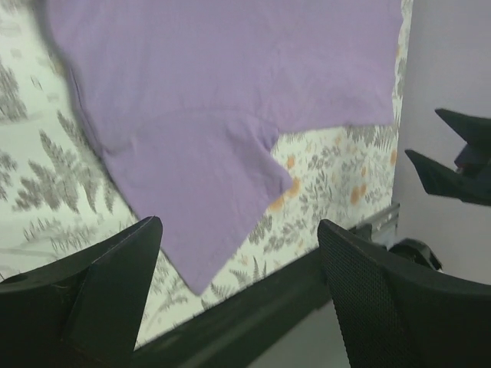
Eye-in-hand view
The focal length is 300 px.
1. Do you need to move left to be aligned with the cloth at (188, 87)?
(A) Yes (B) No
A
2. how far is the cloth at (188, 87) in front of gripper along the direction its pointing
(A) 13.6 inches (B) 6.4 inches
B
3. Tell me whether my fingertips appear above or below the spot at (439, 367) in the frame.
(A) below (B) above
B
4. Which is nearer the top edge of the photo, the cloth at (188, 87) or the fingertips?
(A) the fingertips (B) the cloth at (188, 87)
B
